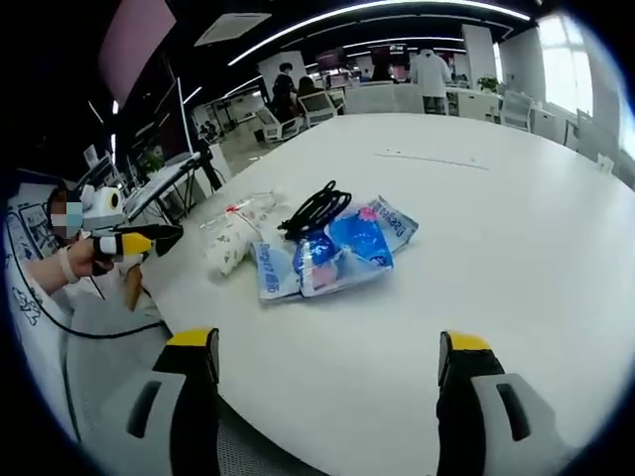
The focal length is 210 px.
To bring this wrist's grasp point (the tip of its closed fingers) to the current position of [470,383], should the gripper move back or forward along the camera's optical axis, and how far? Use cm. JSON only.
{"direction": "back", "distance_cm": 7.6}

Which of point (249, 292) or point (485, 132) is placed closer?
point (249, 292)

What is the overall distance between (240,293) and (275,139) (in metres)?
3.002

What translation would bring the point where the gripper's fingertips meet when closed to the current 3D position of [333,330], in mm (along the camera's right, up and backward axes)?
(-4, -37, -73)

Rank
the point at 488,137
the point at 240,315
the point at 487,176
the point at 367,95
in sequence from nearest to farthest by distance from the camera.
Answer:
the point at 240,315 → the point at 487,176 → the point at 488,137 → the point at 367,95

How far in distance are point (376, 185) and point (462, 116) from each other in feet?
9.783

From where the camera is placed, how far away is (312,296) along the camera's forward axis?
0.735 feet

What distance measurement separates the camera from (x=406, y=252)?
25.3 centimetres

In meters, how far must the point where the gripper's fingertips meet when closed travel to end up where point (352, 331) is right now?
0.078

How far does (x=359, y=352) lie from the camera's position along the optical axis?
17.7 cm

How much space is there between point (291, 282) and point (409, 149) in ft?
1.520

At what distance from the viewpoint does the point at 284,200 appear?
423mm

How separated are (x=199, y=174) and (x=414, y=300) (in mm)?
2119

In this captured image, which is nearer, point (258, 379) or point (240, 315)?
point (258, 379)

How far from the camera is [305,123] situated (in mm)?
2812

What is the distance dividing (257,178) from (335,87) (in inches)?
134.01

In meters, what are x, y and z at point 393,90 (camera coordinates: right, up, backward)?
(0.361, 0.815, -0.880)

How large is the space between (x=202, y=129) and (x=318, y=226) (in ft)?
19.144

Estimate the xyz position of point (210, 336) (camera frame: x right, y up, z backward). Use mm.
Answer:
(-58, -48, -85)

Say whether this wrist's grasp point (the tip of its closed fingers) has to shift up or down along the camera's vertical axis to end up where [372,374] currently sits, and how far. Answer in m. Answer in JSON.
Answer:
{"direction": "down", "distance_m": 0.066}

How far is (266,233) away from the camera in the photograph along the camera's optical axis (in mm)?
353

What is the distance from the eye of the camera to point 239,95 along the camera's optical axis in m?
4.146

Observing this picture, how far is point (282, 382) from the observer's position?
16.7cm

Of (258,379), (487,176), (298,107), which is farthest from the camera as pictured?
(298,107)

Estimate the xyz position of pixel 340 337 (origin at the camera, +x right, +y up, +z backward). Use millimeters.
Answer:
(14, -97, -193)

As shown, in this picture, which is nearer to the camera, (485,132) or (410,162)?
(410,162)

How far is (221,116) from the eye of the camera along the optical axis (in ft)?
14.006
